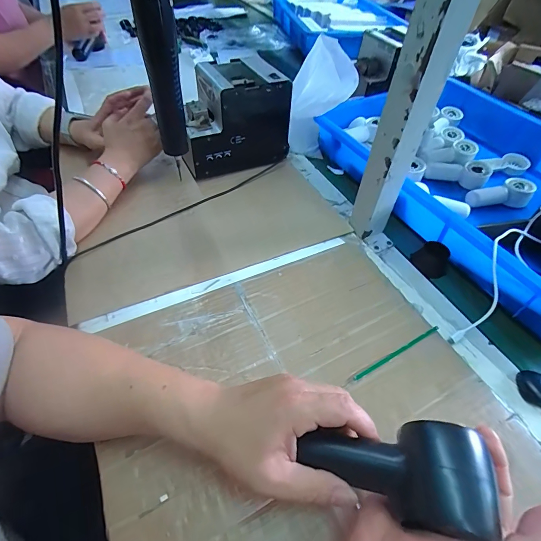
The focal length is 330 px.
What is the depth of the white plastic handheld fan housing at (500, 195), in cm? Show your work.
Edges: (466, 193), (534, 192)
Physical size ≈ 11.6 cm
Apparent size = √((534 - 466)² + (193 - 192)²) = 68 px
Distance from the camera = focal length · physical size / apparent size = 330 · 11.6 / 68 = 56.3 cm
